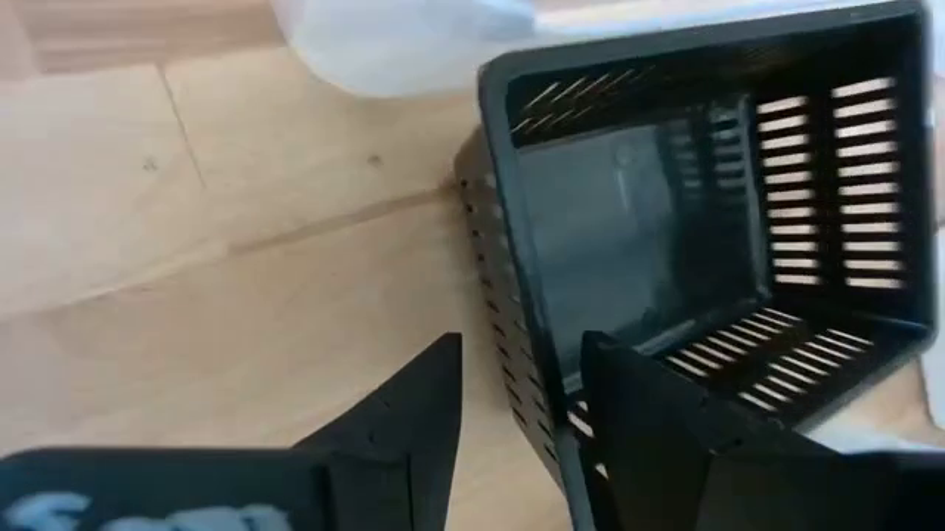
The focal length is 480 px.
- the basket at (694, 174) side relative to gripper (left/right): Right
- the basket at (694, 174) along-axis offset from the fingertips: 9 centimetres
